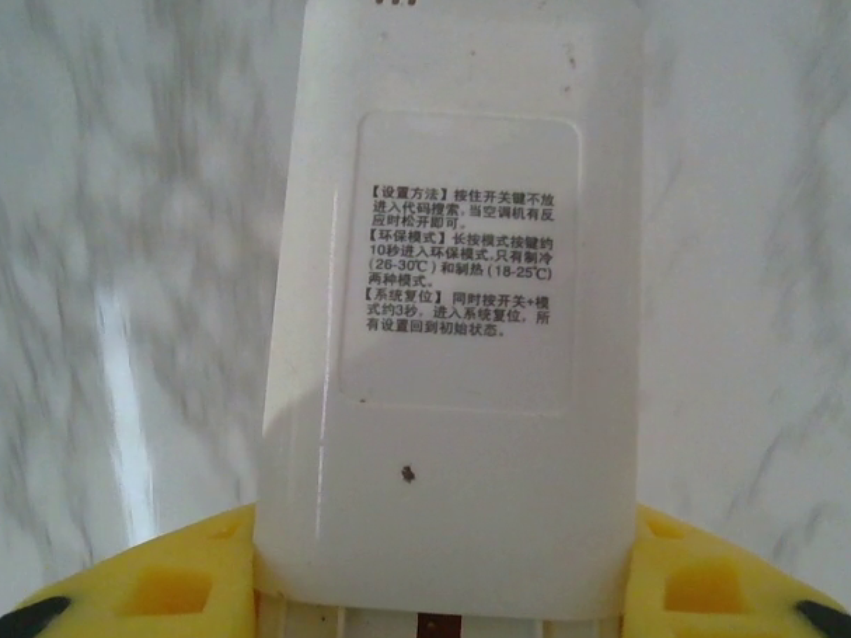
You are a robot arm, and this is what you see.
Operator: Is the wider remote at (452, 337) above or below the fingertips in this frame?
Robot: above
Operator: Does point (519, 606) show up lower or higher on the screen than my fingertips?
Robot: lower
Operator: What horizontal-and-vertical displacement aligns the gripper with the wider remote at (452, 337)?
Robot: 2 millimetres right; 40 millimetres up
